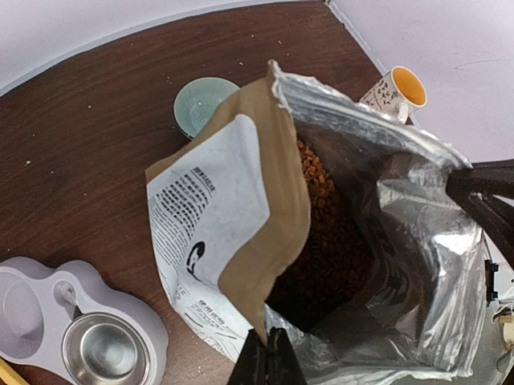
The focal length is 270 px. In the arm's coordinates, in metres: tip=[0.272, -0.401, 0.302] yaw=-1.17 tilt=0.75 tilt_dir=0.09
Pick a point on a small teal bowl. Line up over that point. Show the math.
Small teal bowl: pixel (197, 102)
Where the gripper would land: (211, 292)
Offset right in the image: about -0.041 m
Offset up in the image: about 0.269 m
Image right, in the arm's axes = (cos(yaw), sin(yaw)) = (cos(-1.17), sin(-1.17)) = (0.390, -0.921)
Image up, in the arm's axes = (-sin(yaw), cos(yaw)) = (0.921, 0.390)
Move = offset right * image right + offset up * image up = -0.041 * (0.390, -0.921) + 0.269 * (0.921, 0.390) = (0.232, 0.143) m
New position = tip + move = (0.272, -0.401) + (0.232, 0.143) = (0.504, -0.258) m
Length of the move = sqrt(0.232^2 + 0.143^2) = 0.273 m
Lined up before moving (within 0.02 m)? 0.273 >= 0.02, so no
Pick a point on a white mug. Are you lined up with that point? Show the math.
White mug: pixel (398, 94)
Where the gripper would land: (211, 292)
Offset right in the image: about 0.276 m
Offset up in the image: about 0.308 m
Image right, in the arm's axes = (cos(yaw), sin(yaw)) = (cos(-1.17), sin(-1.17)) = (0.390, -0.921)
Image up, in the arm's axes = (-sin(yaw), cos(yaw)) = (0.921, 0.390)
Move = offset right * image right + offset up * image up = 0.276 * (0.390, -0.921) + 0.308 * (0.921, 0.390) = (0.391, -0.134) m
New position = tip + move = (0.272, -0.401) + (0.391, -0.134) = (0.663, -0.535) m
Length of the move = sqrt(0.391^2 + (-0.134)^2) = 0.413 m
Lined up (within 0.02 m)? 0.413 >= 0.02, so no
